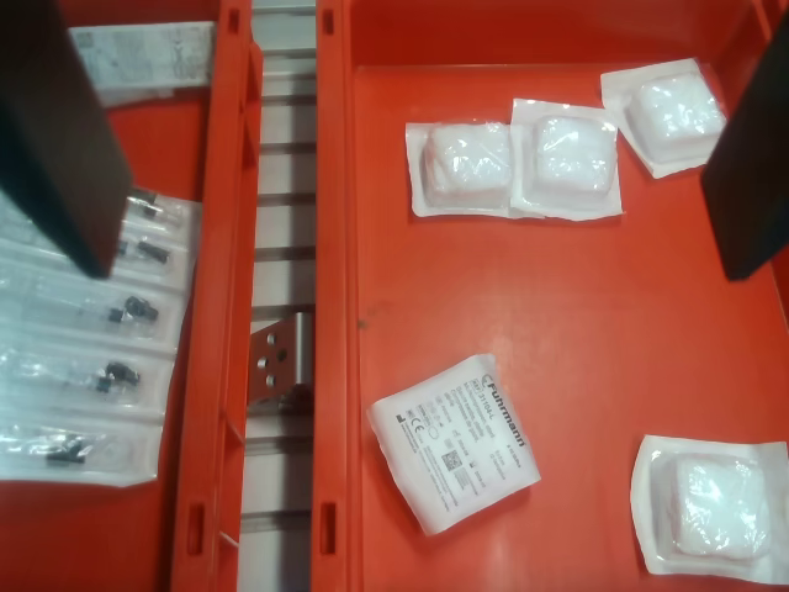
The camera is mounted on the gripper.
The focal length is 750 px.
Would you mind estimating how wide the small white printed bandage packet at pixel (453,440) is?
approx. 0.071 metres
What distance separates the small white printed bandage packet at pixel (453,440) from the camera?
approx. 0.384 metres
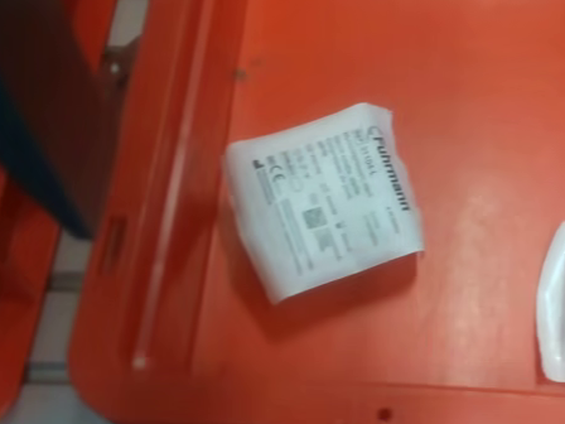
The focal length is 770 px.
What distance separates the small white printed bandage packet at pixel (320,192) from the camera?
approx. 0.315 metres
